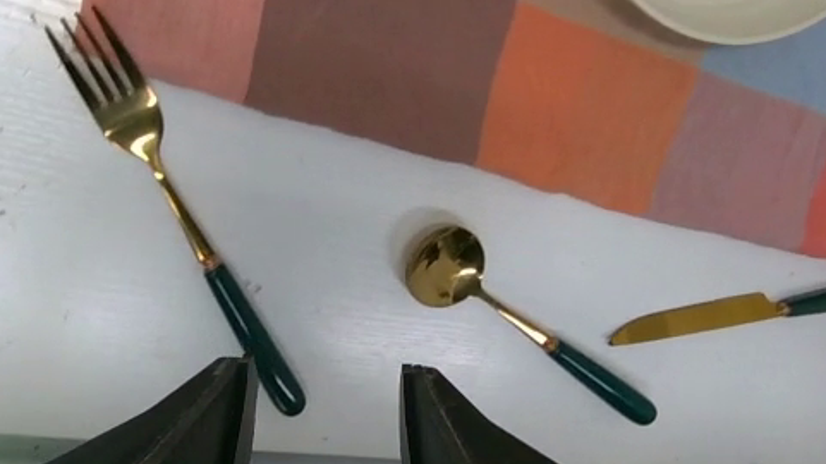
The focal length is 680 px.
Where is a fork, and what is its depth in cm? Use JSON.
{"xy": [122, 105], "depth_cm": 25.5}
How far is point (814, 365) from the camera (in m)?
0.42
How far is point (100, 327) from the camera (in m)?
0.29
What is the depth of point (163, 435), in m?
0.10
